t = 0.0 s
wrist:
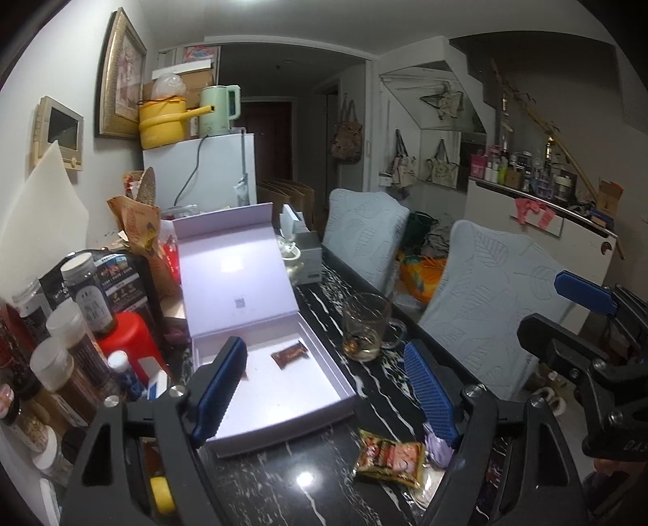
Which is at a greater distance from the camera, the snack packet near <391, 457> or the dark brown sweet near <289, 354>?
dark brown sweet
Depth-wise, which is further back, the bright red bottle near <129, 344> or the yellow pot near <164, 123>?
yellow pot
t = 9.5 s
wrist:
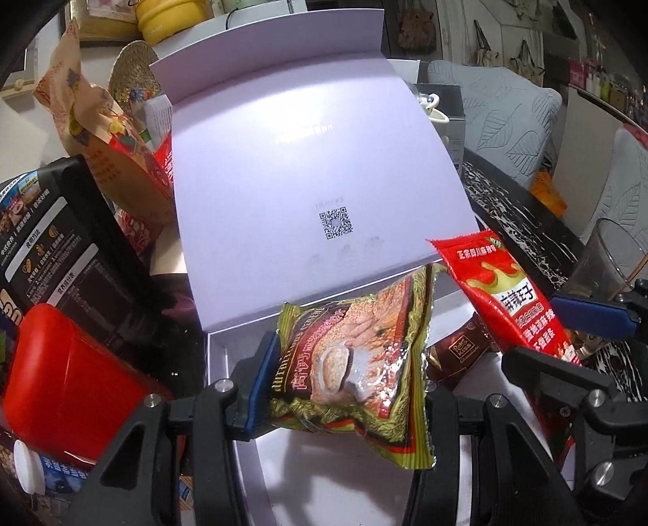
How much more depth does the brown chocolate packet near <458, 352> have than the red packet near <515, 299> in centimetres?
7.5
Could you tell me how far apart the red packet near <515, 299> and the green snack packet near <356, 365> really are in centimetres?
8.3
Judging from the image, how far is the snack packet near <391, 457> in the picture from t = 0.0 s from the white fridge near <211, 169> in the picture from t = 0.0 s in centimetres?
112.8
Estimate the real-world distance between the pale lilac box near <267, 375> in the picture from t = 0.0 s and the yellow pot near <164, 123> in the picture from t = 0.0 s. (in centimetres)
100.6
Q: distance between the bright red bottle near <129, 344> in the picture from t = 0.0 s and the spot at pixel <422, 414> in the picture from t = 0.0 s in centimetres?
46.8
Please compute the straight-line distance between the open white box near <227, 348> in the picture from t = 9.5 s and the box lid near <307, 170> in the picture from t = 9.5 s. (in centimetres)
14.4
